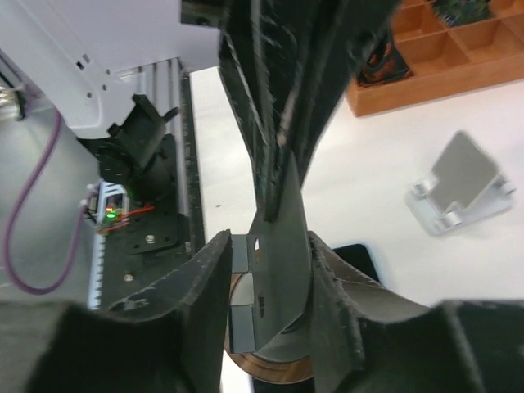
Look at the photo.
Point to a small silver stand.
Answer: (462, 183)
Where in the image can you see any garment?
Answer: No garment in view, so I can't say.
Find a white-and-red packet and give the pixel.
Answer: No white-and-red packet in view, so I can't say.
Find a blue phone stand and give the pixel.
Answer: I don't see any blue phone stand in this image.
